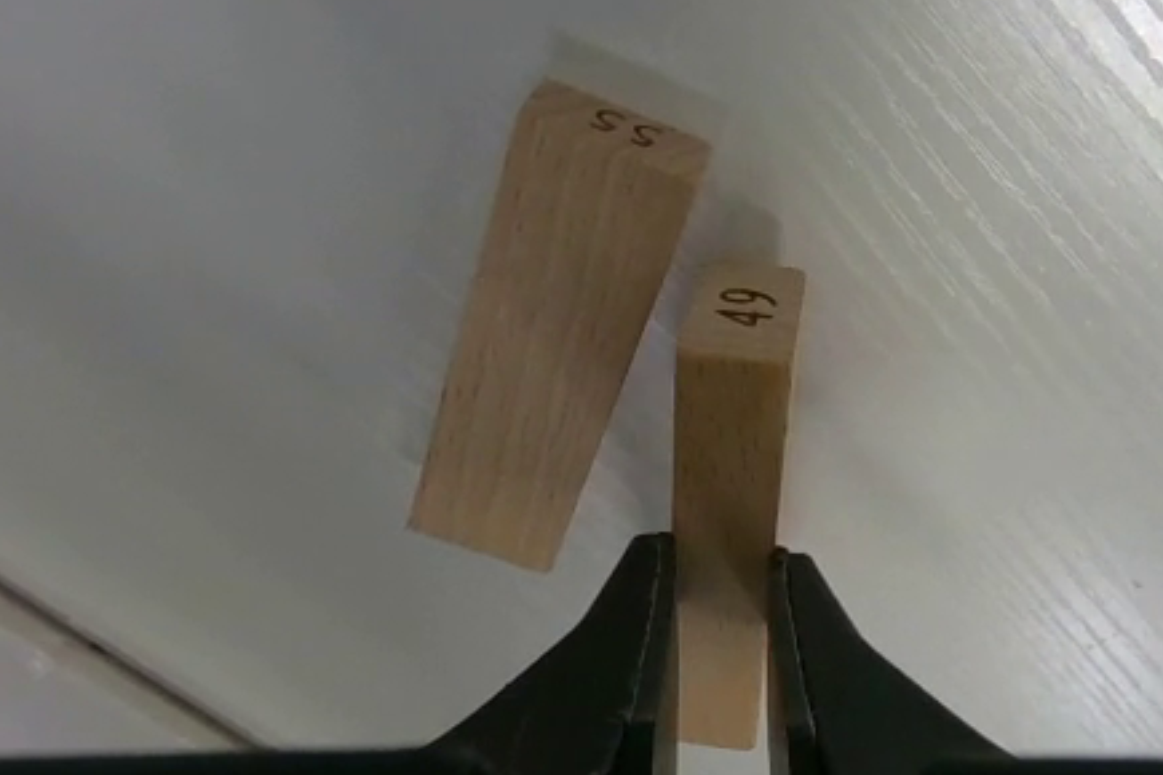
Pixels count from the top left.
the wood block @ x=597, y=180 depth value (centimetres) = 13.4
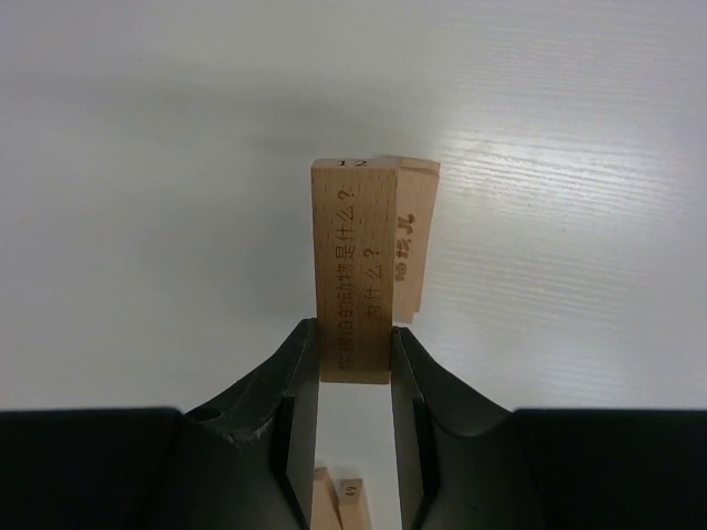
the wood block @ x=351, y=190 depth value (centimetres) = 12.4
